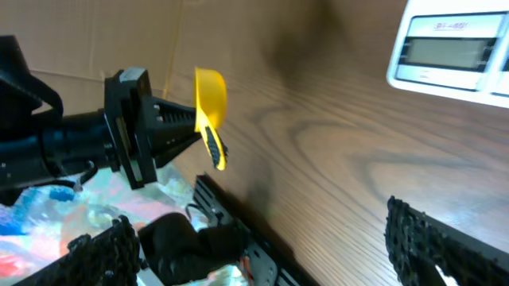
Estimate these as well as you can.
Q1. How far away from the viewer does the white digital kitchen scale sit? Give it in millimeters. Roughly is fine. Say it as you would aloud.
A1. one hundred ninety-six millimetres

